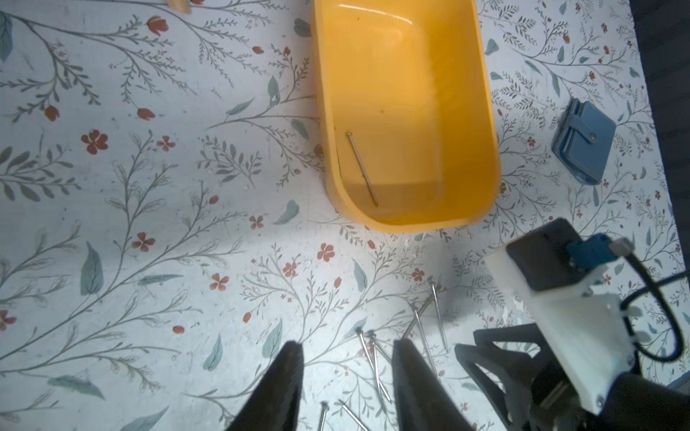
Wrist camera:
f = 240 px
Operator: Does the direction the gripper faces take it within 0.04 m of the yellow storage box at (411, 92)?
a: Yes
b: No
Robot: b
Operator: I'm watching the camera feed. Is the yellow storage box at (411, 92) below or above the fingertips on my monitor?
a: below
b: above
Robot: b
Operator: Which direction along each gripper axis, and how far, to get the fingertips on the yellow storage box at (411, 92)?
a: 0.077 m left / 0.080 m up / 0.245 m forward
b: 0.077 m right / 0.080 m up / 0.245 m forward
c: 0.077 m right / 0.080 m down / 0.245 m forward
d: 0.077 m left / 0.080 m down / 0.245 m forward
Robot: b
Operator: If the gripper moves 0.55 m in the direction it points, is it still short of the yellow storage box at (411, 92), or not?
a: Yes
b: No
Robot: b
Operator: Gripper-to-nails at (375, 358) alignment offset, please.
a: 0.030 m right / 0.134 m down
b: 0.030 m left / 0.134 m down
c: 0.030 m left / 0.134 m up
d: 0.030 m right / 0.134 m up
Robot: a
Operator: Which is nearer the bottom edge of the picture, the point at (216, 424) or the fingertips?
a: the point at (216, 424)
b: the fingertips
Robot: a
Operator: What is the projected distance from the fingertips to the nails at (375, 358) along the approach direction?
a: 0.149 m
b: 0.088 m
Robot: b
